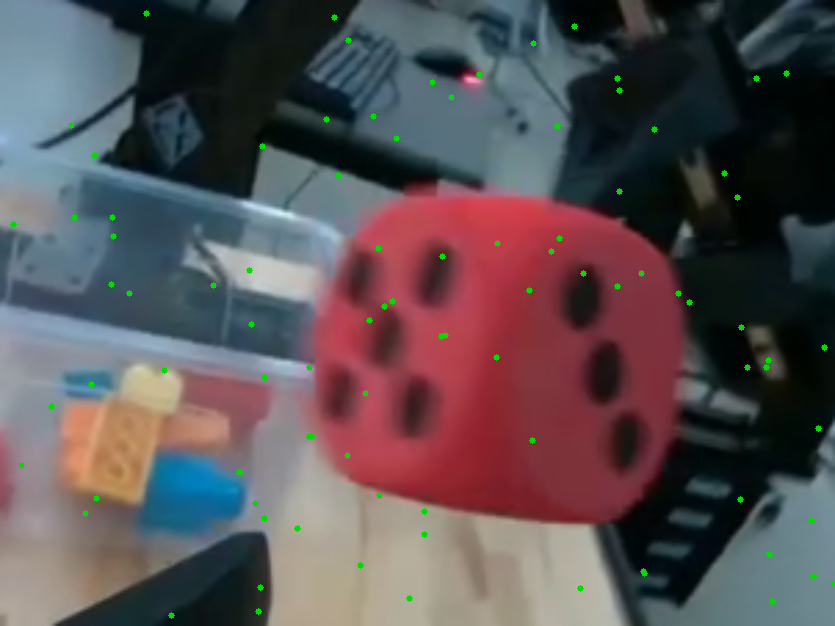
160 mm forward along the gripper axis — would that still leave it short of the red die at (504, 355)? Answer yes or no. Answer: no
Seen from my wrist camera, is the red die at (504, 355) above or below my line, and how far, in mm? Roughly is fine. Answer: up 5 mm
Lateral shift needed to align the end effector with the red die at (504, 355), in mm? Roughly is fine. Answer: left 6 mm
